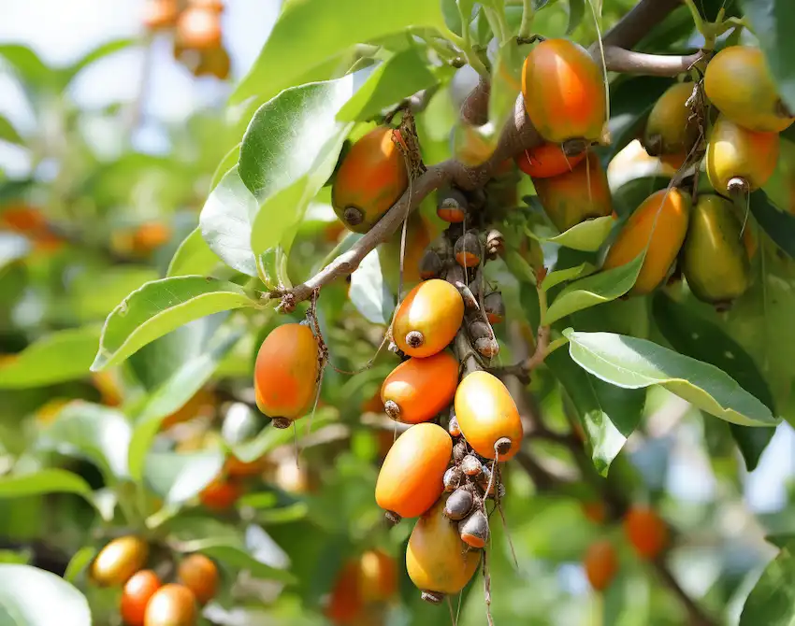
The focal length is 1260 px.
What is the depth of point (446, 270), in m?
0.361
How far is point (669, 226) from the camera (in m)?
0.353
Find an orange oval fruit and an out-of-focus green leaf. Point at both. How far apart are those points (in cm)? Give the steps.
Orange oval fruit: pixel (654, 234), depth ~ 35.4 cm
Out-of-focus green leaf: pixel (667, 374), depth ~ 32.1 cm
Difference across the image ~ 3.8 cm
Depth difference = 35.4 - 32.1 = 3.3 cm
Straight-line distance = sqrt(difference across the image**2 + depth difference**2) = sqrt(3.8**2 + 3.3**2) = 5.0 cm
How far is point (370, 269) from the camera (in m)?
0.404
